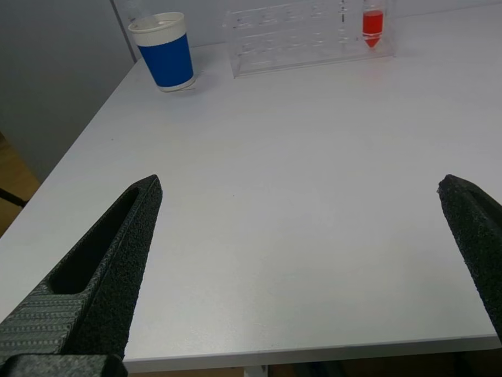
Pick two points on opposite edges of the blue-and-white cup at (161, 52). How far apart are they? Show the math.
Physical size ~ 6.4 cm
Edges: (143, 56), (188, 48)
Apparent size = sqrt((188 - 143)**2 + (56 - 48)**2) = 46 px
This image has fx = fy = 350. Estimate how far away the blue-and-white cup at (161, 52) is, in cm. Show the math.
Depth = focal length * physical size / apparent size = 350 * 6.4 / 46 = 48.7 cm
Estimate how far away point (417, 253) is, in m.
0.252
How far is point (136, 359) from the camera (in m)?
0.224
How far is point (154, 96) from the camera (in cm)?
52.9
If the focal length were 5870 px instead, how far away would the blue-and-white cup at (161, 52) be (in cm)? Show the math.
Depth = focal length * physical size / apparent size = 5870 * 6.4 / 46 = 816.7 cm
